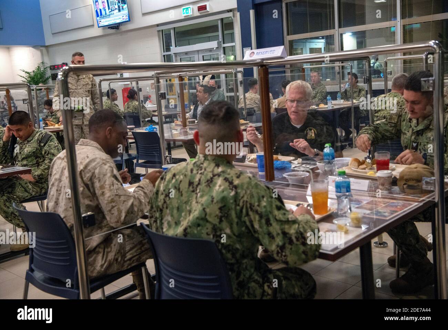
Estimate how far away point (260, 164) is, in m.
2.76
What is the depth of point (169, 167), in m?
2.99
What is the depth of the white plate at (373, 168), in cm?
253.4
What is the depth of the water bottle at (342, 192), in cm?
215.6
